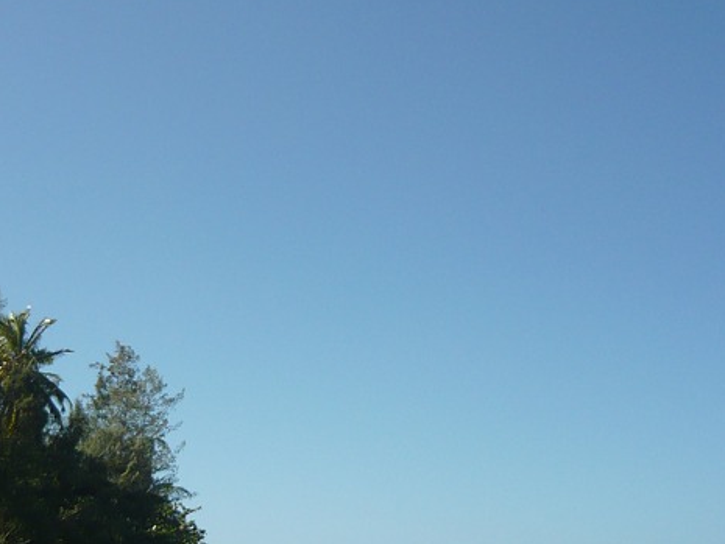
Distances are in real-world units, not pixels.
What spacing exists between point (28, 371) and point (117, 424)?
7756mm

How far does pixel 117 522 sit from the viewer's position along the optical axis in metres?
43.6

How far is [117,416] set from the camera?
51.2 metres

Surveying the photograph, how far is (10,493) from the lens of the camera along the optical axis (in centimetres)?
3979

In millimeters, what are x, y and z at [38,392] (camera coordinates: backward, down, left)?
(-43434, 4691, 12680)

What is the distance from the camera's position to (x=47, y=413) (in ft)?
142

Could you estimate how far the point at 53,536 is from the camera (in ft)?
134

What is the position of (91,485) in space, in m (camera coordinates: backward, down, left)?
(-43.42, 8.36, 10.62)

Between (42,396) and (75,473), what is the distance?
3320 millimetres

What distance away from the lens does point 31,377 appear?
143 feet

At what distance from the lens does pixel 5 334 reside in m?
49.0

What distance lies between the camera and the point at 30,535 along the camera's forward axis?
40075 millimetres

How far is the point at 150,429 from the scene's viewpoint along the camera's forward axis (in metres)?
51.3

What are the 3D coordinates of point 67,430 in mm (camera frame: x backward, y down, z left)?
(-43243, 6190, 11471)
